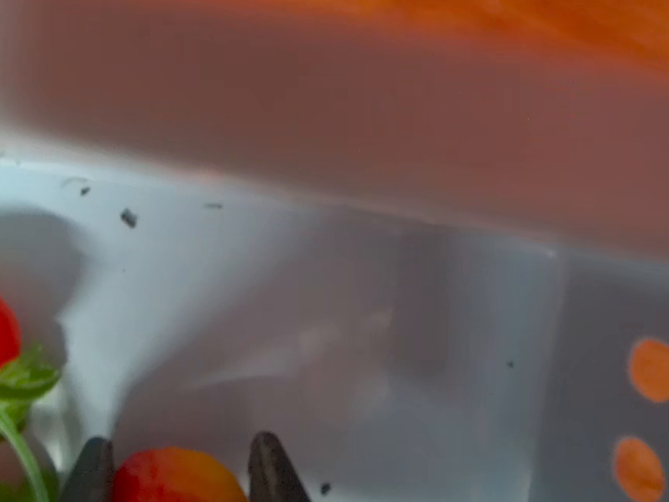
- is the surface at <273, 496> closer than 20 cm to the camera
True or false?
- True.
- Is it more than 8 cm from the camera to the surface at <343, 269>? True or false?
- True.
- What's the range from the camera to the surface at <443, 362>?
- Close to 11 cm.
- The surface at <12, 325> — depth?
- Somewhere near 9 cm.
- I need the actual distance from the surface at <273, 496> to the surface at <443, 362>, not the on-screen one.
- Estimated: 4 cm.
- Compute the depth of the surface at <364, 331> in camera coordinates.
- Approximately 10 cm.
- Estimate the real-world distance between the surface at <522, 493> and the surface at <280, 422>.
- Approximately 5 cm.
